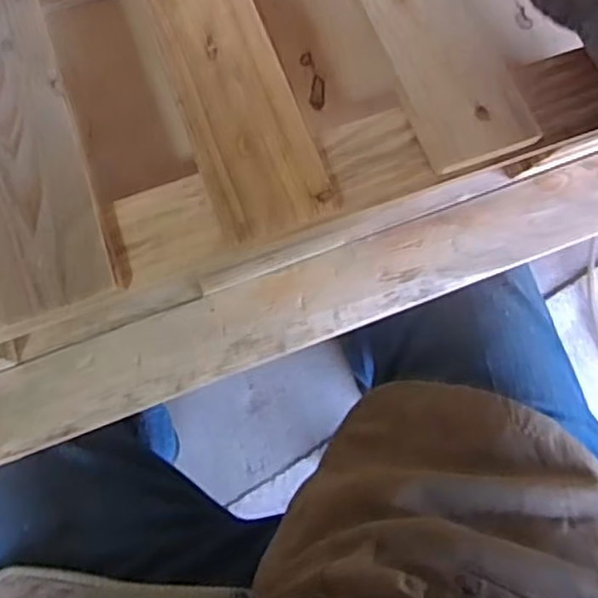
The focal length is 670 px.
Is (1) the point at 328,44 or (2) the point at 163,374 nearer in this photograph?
(2) the point at 163,374

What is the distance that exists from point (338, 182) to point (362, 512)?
23.5 centimetres

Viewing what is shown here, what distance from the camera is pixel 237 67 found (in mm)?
430

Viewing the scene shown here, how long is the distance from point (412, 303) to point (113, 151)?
0.919 ft

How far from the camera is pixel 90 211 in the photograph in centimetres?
40.3

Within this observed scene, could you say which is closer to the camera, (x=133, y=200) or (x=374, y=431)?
(x=133, y=200)

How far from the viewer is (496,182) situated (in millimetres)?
561

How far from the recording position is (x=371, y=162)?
1.466ft

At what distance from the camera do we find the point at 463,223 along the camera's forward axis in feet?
1.831

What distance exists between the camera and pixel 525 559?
0.487m

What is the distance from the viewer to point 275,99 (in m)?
0.429

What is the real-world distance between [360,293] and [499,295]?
0.527ft

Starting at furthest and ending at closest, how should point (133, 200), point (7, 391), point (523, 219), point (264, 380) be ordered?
1. point (264, 380)
2. point (523, 219)
3. point (7, 391)
4. point (133, 200)

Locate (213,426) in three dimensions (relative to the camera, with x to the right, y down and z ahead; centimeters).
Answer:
(-14.3, 19.5, 113.5)

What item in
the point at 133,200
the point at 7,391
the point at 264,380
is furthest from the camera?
the point at 264,380

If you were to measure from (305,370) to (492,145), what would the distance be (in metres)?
0.740

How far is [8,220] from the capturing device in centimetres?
39.8

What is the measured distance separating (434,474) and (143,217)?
28.8 centimetres

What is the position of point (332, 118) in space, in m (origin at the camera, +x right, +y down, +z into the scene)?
(0.028, -0.162, 0.574)

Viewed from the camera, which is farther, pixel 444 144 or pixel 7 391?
pixel 7 391

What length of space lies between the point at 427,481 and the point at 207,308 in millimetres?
204

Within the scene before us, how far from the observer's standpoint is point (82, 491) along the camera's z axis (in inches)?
22.73

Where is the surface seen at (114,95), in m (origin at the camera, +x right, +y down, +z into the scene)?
(-0.166, -0.184, 0.567)
